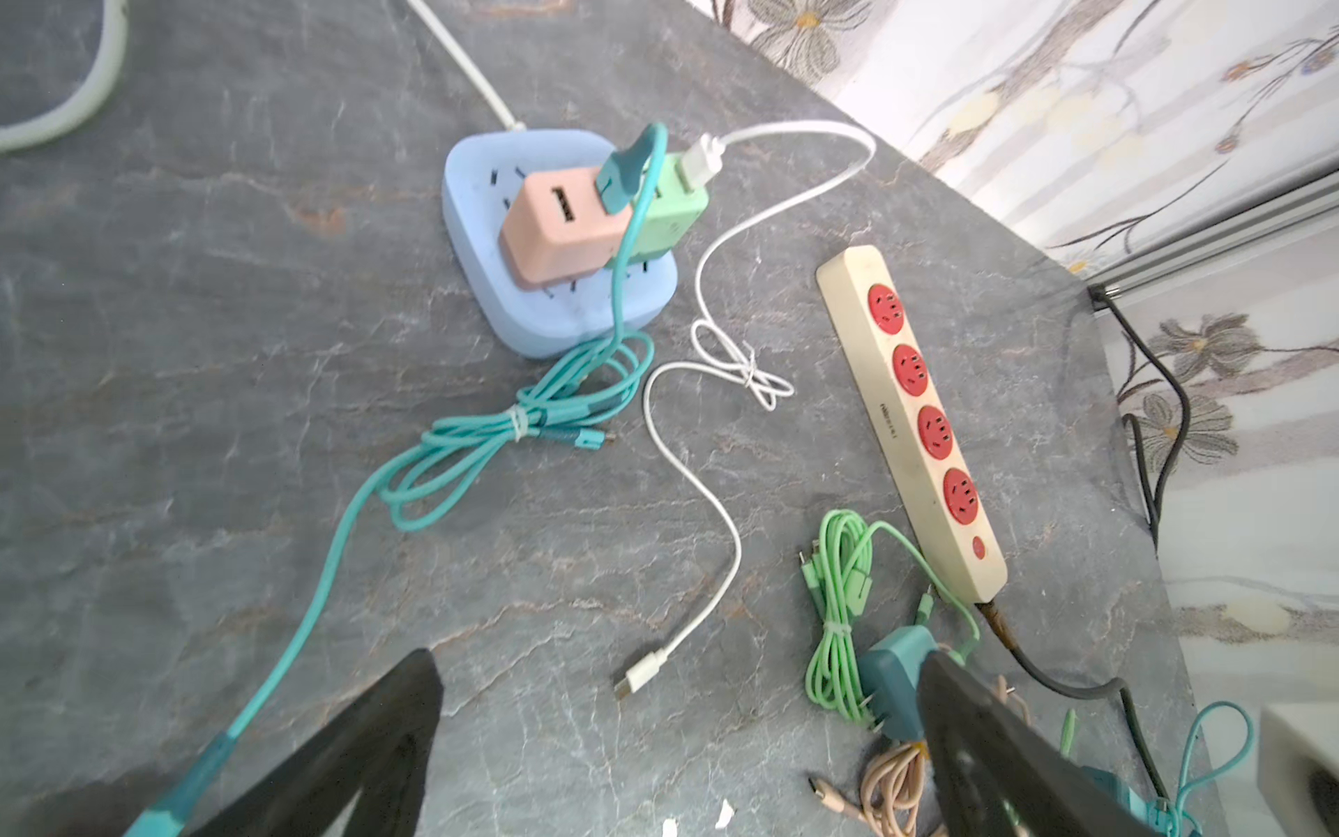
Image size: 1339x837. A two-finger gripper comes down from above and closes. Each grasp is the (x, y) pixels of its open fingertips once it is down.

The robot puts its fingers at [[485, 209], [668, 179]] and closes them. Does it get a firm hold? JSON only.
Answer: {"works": true}

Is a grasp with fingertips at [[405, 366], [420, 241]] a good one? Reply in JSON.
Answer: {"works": false, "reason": "misses"}

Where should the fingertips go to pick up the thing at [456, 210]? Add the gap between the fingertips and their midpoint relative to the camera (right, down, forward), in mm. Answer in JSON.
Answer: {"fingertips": [[467, 517], [481, 389]], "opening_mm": 52, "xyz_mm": [-86, 15, 197]}

